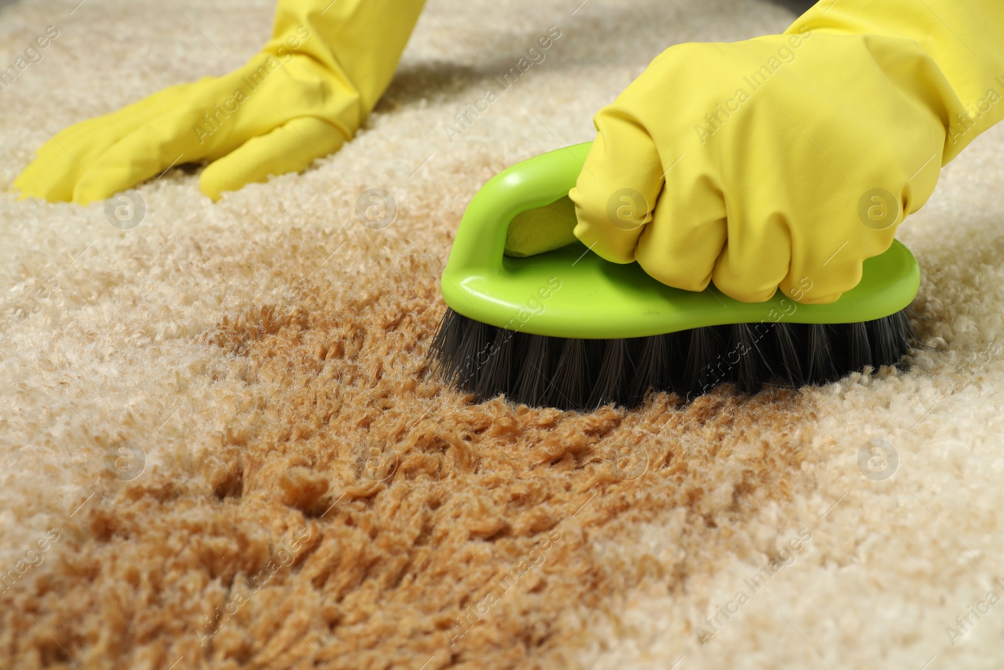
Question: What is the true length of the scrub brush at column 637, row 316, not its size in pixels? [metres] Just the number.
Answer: 0.152

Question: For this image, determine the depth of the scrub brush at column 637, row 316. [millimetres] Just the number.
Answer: 320

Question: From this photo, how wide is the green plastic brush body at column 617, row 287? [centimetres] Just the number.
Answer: 6.1

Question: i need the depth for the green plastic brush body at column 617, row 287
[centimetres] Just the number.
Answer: 33.0

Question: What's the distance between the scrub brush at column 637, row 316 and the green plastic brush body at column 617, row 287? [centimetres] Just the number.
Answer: 1.4

